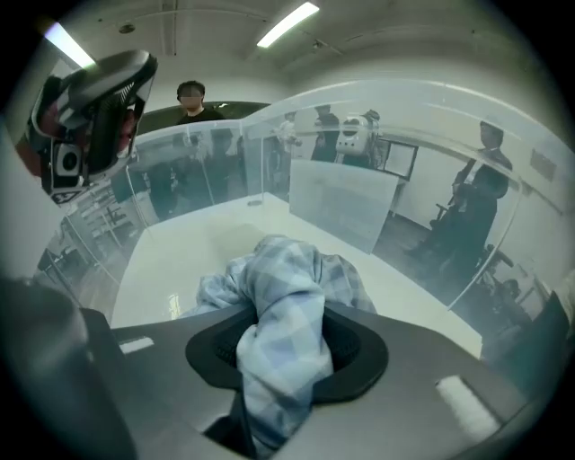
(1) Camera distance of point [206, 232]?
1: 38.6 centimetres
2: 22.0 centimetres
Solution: 1
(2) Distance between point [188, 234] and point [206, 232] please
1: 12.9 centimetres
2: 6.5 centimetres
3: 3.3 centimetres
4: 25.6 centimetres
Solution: 2
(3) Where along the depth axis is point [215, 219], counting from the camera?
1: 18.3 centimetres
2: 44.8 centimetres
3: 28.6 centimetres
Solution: 2
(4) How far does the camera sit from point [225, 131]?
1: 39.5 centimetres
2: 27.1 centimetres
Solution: 2
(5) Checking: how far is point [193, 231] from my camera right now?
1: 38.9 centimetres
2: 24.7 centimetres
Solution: 1
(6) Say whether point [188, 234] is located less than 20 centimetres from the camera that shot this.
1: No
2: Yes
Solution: 1
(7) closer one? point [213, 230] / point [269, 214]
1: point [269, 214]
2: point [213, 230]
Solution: 2
